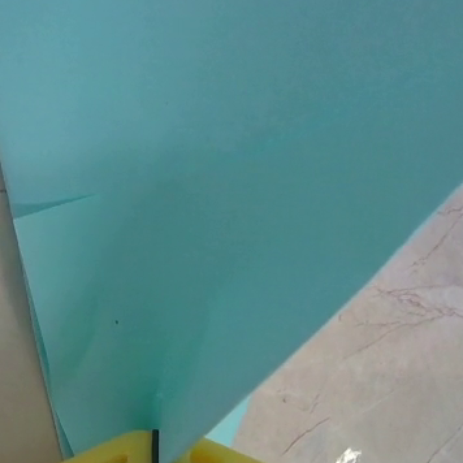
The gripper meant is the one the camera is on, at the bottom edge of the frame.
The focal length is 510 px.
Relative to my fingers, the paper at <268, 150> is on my right.
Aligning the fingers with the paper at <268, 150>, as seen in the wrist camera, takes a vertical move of 0.047 m up.
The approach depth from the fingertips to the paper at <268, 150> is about 0.041 m.
